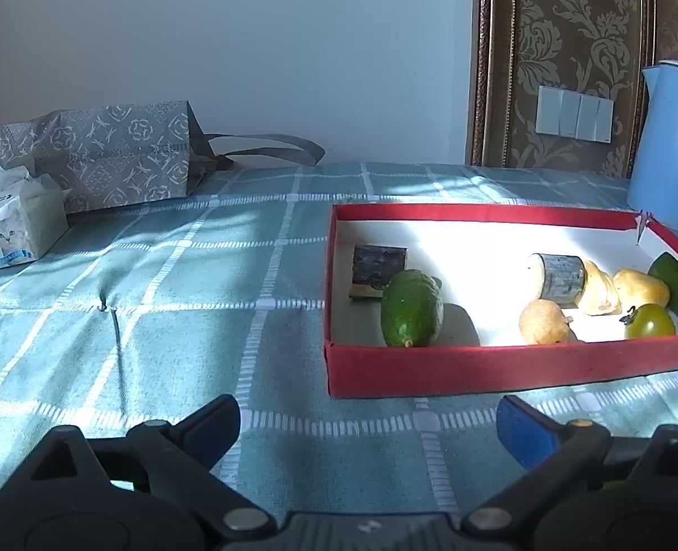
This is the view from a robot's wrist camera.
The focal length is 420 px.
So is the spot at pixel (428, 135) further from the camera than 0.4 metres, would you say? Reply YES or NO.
YES
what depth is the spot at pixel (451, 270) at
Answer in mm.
about 301 millimetres
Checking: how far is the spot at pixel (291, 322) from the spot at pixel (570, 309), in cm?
about 18.7 centimetres
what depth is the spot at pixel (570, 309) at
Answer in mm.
about 254 millimetres
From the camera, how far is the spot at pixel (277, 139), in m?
about 0.554 metres
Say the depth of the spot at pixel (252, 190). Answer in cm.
about 49.4 centimetres
